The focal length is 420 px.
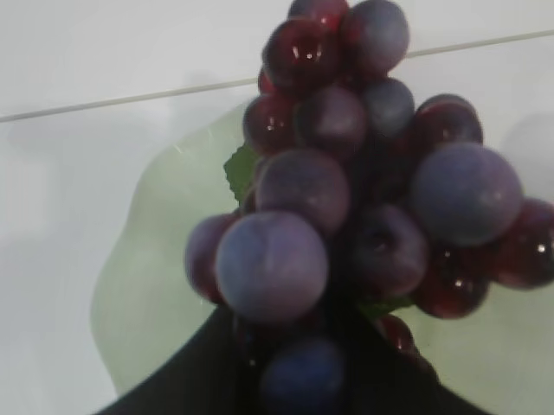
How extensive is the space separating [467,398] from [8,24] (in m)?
0.38

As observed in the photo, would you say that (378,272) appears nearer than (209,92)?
Yes

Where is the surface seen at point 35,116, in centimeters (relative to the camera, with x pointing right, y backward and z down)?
(-16.0, -28.5, -5.1)

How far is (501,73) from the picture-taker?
29.9 cm

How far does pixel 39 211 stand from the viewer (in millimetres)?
263

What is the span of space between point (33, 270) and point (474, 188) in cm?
25.2

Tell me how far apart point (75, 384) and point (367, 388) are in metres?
0.22

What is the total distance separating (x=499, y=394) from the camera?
224 millimetres

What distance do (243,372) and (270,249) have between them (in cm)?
2.4

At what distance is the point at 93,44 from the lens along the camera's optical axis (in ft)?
0.99

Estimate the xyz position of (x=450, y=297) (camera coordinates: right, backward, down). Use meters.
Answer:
(0.040, -0.099, 0.024)

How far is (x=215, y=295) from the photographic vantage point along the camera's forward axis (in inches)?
3.57

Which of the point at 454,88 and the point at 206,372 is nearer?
the point at 206,372

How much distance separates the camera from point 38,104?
28.8 centimetres

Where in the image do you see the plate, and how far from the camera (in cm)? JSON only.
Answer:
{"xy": [157, 259], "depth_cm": 20.6}

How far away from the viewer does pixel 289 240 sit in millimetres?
75

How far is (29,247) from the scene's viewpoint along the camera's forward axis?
0.26 metres

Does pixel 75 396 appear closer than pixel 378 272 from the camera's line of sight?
No
